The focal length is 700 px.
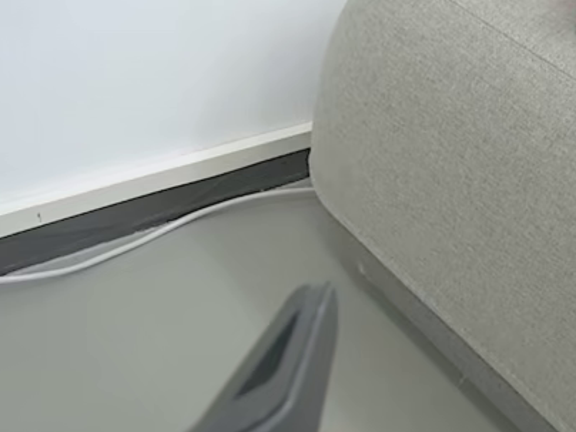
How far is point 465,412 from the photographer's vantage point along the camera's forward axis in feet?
1.756

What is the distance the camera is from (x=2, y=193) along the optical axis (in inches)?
22.79

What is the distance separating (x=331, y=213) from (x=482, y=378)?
0.577 feet

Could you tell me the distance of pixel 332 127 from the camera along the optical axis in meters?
0.529

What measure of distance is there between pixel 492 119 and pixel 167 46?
11.12 inches

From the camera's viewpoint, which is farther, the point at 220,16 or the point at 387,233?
the point at 220,16

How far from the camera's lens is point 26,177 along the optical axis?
0.582m

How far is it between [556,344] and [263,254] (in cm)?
31.6

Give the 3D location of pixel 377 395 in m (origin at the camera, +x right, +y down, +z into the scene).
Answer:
(0.069, 0.142, 0.545)

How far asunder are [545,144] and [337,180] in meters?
0.195

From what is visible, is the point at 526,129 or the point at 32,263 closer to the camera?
the point at 526,129

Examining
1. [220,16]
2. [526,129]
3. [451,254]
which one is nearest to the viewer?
[526,129]

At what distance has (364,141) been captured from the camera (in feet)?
1.634

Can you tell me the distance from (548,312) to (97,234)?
38.8cm

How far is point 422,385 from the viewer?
55.5 cm

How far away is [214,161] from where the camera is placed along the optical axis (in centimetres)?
66.3

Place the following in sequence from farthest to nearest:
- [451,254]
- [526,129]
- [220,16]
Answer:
1. [220,16]
2. [451,254]
3. [526,129]

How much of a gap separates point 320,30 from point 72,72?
0.215 meters

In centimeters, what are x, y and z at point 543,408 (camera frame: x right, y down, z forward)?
(16.2, 12.4, 42.3)

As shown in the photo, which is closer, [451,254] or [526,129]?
[526,129]

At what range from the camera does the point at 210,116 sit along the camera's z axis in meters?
0.645

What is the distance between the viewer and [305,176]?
72.8 cm

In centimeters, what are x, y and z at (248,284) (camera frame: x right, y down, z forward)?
(-3.2, 6.0, 62.4)
